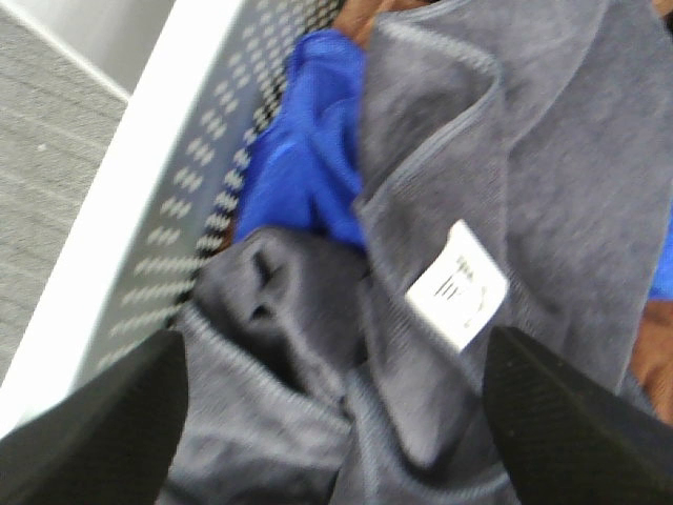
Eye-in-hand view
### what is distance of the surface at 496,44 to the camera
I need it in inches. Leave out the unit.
8.6

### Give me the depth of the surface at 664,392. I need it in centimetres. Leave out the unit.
22.9

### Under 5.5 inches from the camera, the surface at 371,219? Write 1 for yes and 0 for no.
0

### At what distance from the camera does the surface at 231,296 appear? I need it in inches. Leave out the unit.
8.6

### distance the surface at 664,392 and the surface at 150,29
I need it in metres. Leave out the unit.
0.389

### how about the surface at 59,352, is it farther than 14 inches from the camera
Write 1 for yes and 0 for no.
0

